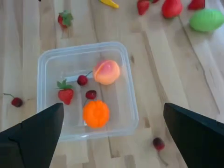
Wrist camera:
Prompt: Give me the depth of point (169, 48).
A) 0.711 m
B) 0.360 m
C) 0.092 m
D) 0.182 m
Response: B

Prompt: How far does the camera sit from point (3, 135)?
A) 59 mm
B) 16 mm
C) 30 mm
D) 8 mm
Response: A

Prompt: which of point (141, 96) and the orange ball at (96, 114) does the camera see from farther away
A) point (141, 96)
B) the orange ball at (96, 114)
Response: A

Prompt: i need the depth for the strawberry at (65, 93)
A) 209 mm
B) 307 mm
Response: B

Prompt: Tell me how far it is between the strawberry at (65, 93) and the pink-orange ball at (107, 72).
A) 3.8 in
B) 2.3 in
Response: A

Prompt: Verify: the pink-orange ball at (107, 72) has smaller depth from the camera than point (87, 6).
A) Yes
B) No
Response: A

